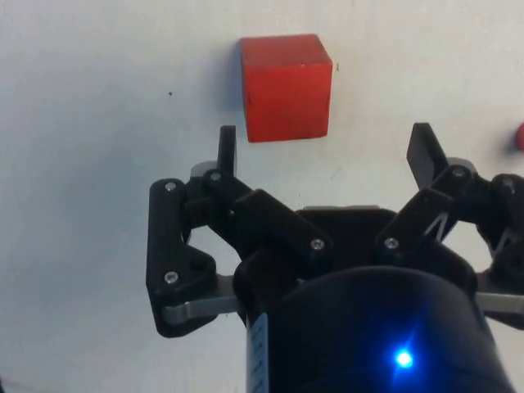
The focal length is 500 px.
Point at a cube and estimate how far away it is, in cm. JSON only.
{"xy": [286, 85], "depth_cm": 28.5}
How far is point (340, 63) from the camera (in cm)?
33.3
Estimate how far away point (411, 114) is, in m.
0.360
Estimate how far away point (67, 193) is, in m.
0.376
